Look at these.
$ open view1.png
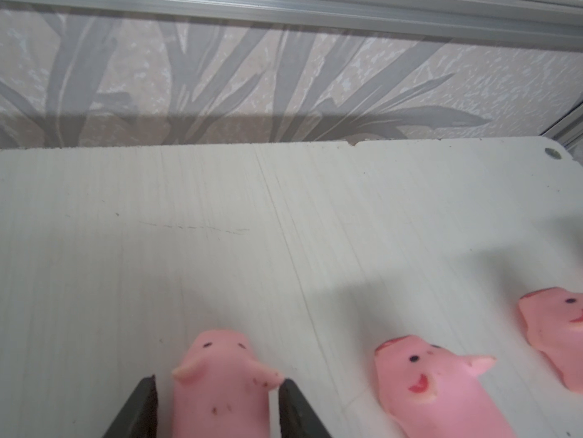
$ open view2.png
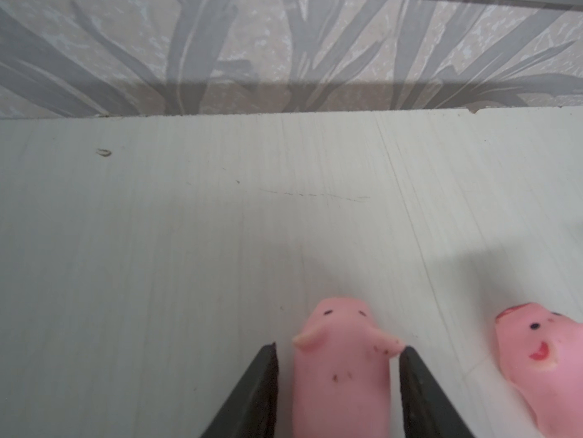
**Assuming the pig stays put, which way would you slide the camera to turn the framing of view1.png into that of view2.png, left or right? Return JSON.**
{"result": "left"}

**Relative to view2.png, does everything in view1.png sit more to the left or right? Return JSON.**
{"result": "left"}

